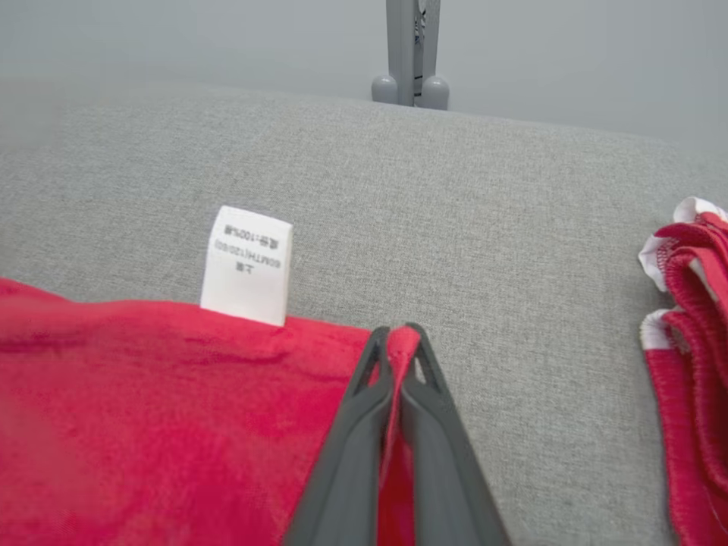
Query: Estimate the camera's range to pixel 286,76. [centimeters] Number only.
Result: 60.1
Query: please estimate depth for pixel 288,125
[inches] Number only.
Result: 10.9
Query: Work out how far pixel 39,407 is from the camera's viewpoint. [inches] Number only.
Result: 5.8
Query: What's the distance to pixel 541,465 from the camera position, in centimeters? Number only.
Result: 13.1
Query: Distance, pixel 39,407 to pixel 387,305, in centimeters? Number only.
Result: 14.5
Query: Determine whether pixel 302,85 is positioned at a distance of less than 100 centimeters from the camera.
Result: yes
